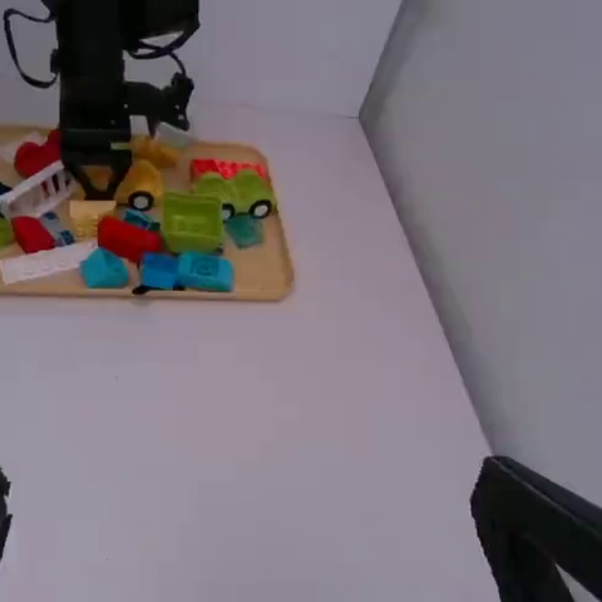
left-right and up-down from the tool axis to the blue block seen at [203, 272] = left: 3.9 centimeters / down: 11.6 centimeters
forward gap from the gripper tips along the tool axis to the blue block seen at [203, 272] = 39.8 centimeters
